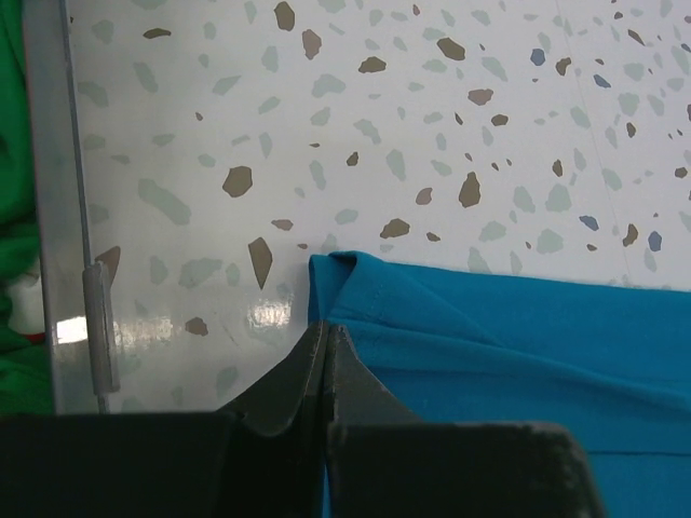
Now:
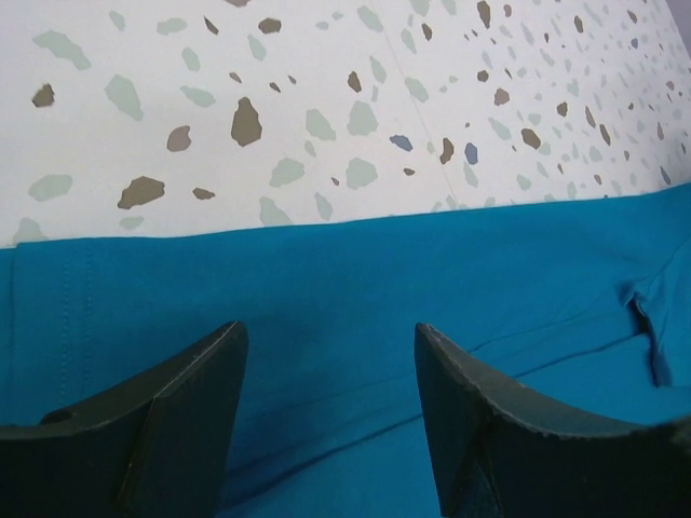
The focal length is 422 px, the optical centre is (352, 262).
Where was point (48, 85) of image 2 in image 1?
[356, 152]
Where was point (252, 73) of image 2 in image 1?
[480, 155]
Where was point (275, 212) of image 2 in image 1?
[479, 259]
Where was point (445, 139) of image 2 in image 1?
[630, 225]
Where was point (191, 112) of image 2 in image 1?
[435, 179]
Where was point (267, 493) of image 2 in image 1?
hidden
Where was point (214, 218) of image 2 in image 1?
[436, 256]
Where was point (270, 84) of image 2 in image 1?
[492, 164]
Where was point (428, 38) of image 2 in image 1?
[630, 135]
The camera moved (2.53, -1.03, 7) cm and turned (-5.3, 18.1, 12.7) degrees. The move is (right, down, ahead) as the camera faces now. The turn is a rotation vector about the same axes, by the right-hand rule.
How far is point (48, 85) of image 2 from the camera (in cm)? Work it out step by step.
Match in image 1: (356, 152)
Lens distortion: small
Corrected for the turn = (356, 152) rotated by (5.3, -18.1, -12.7) degrees = (186, 119)
Parallax in x = 186 - 48 = 138 px
Pixels from centre = 186 - 352 = -166 px
Depth = (focal length * move right - pixels from centre * move ahead) / parallax = (422 * 2.53 - (-166) * 7) / 138 = (1067.66 - (-1162)) / 138 = 2229.66 / 138 = 16.2 cm
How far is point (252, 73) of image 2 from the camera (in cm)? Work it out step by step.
Match in image 1: (480, 155)
Lens distortion: small
Corrected for the turn = (480, 155) rotated by (5.3, -18.1, -12.7) degrees = (315, 106)
Parallax in x = 315 - 252 = 63 px
Pixels from centre = 315 - 352 = -37 px
Depth = (focal length * move right - pixels from centre * move ahead) / parallax = (422 * 2.53 - (-37) * 7) / 63 = (1067.66 - (-259)) / 63 = 1326.66 / 63 = 21.1 cm
